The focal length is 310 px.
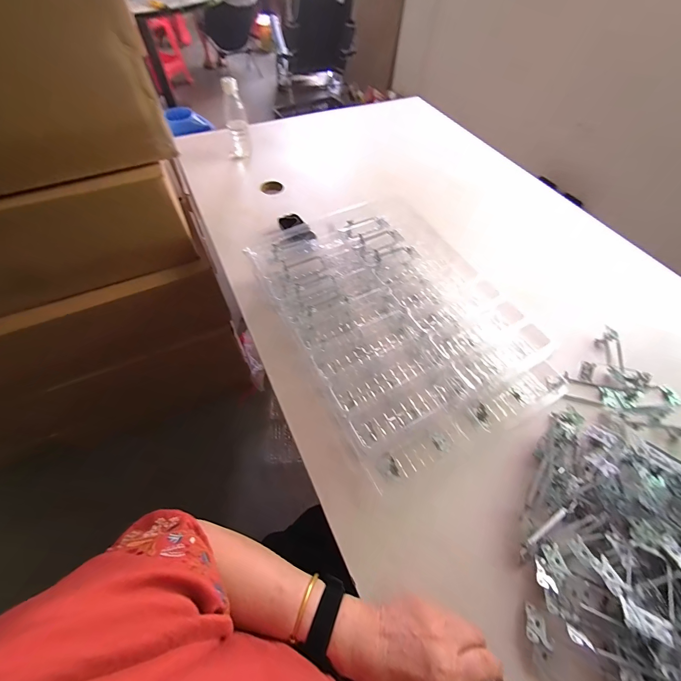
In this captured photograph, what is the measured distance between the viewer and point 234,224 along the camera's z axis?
0.70 meters

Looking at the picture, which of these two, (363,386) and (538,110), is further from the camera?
(538,110)

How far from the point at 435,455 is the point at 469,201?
80.4cm

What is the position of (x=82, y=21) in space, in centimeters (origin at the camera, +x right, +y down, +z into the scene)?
(-54.4, -67.4, 65.1)

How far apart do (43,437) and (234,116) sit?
1153mm

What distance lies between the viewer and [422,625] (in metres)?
0.30

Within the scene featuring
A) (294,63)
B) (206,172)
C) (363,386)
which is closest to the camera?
(363,386)

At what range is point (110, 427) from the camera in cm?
114.8

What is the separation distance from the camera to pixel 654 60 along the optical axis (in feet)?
3.46

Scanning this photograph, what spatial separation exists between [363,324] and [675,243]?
4.126ft

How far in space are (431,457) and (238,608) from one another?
27.2 cm

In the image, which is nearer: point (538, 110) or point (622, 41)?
point (622, 41)

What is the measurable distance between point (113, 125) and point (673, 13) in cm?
176.4

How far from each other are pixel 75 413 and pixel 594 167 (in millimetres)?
2187

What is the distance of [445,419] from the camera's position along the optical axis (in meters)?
0.43

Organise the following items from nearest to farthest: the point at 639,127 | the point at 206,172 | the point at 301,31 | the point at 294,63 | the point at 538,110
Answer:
the point at 206,172, the point at 639,127, the point at 538,110, the point at 301,31, the point at 294,63

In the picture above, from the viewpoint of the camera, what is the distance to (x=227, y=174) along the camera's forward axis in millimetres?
814

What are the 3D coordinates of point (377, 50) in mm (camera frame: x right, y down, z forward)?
(241, -1896, 2015)

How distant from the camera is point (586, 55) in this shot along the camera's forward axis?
51.18 inches

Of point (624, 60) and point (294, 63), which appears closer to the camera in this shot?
point (624, 60)

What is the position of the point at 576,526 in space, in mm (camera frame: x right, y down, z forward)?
(305, 241, 398)

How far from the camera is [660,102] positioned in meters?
1.04

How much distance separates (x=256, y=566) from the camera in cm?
32.5
